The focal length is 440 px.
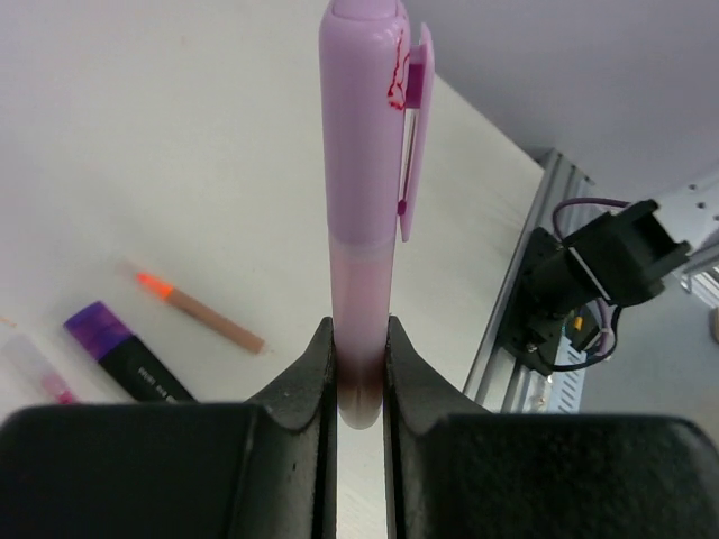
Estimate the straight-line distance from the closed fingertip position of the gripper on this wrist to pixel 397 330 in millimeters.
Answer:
24

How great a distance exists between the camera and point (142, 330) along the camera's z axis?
29.8 cm

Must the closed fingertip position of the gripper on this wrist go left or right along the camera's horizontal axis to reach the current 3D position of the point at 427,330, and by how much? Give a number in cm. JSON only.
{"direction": "right", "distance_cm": 5.9}

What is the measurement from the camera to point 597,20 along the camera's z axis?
56.6cm

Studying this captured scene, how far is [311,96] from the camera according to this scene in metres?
0.487

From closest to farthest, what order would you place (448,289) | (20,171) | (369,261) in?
(369,261) < (20,171) < (448,289)

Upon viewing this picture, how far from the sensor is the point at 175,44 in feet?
1.407

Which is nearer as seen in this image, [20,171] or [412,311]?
[20,171]

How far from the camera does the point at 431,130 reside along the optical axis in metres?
0.567

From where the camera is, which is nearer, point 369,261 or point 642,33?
point 369,261

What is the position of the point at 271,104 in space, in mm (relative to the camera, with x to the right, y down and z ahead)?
(-98, -171, 453)

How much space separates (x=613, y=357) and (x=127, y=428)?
597 mm

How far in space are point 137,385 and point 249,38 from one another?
1.285 feet

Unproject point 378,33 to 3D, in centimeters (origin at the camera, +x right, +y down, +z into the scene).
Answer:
(0.2, -3.5, 6.4)

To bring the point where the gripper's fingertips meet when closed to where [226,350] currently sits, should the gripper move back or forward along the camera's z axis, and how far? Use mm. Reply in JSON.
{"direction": "forward", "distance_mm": 169}

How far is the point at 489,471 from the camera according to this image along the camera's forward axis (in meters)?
0.032

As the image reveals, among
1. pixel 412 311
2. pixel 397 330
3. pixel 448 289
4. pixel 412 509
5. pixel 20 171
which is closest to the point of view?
pixel 412 509

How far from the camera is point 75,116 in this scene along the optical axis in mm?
345

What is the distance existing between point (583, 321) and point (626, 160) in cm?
29.8

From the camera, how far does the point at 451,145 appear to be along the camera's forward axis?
572mm

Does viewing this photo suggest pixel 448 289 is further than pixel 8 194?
Yes

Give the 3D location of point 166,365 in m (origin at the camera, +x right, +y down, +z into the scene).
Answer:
(-0.134, 0.064, 0.295)

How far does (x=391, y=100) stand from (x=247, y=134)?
15.06 inches

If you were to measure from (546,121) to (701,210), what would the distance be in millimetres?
349

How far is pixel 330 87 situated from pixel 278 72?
0.461 meters

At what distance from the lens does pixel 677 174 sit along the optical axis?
2.129ft

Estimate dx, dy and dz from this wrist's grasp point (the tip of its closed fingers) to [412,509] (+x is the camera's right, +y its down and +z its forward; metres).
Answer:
(0.008, 0.014, -0.089)
